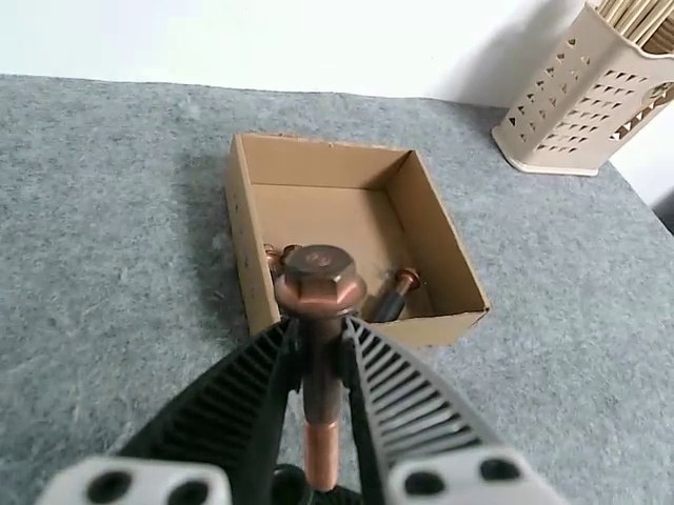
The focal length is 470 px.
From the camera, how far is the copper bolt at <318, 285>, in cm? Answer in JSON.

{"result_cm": 11.0}

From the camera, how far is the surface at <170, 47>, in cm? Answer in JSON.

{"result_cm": 39.9}

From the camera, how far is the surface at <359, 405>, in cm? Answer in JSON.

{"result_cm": 9.7}

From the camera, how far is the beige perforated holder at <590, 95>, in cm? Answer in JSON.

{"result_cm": 44.8}

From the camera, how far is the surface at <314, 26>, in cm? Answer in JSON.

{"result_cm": 42.8}

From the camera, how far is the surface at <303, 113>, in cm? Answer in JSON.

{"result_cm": 46.2}

